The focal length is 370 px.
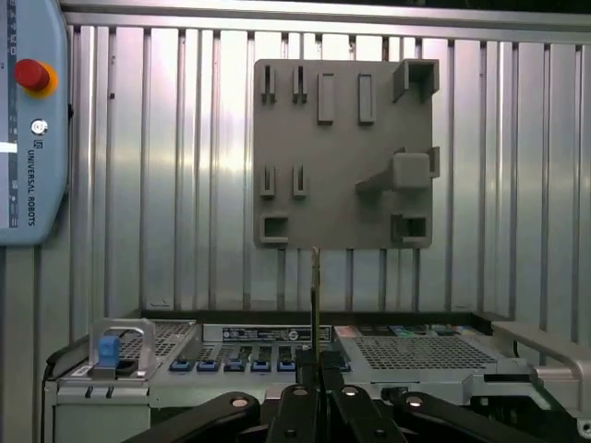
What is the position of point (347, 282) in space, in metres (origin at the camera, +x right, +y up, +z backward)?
(0.063, -0.065, -0.428)

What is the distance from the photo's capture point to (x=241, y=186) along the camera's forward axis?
0.424 metres

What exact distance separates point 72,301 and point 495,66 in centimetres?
57.0

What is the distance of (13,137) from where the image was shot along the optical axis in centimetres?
38.0

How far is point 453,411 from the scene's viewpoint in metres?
0.106

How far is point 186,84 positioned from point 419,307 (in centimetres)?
37.8

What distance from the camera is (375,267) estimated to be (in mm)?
430

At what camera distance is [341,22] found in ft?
1.415

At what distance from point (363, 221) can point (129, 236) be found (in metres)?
0.269

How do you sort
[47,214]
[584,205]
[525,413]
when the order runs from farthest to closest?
[584,205], [47,214], [525,413]

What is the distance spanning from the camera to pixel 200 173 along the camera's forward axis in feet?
1.383

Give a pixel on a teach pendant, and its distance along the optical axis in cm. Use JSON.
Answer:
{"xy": [32, 185], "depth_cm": 38.0}

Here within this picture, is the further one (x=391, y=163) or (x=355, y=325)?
(x=355, y=325)

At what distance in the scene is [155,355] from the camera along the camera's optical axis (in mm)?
303

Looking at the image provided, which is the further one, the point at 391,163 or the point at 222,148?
the point at 222,148

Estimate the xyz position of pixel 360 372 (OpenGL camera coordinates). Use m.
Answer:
(0.051, -0.111, -0.277)

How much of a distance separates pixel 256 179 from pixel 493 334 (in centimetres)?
30.1

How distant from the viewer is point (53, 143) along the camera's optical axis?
1.250ft
